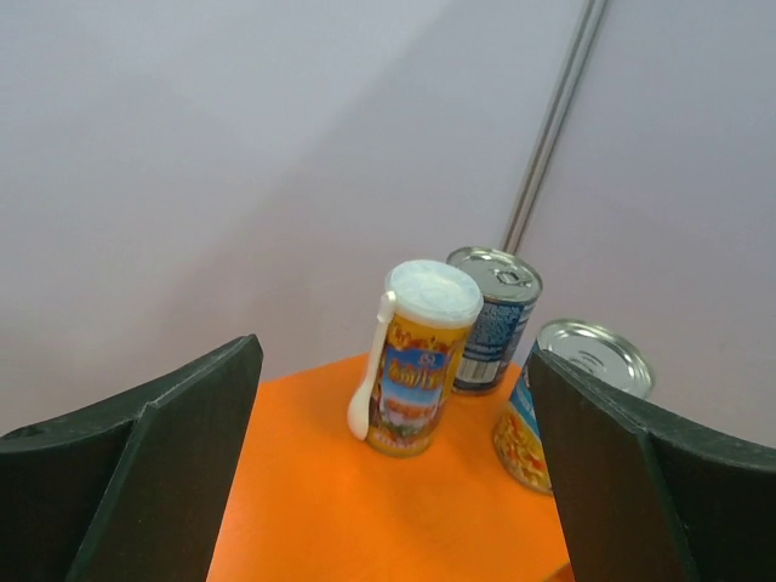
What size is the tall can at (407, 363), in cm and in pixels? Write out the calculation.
True size ≈ 15.3 cm
Opposite edges: (377, 448), (444, 263)
Size in pixels = √((444 - 377)² + (448 - 263)²) = 197 px
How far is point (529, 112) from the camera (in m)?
0.799
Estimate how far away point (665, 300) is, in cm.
74.0
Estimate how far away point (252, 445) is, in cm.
35.3
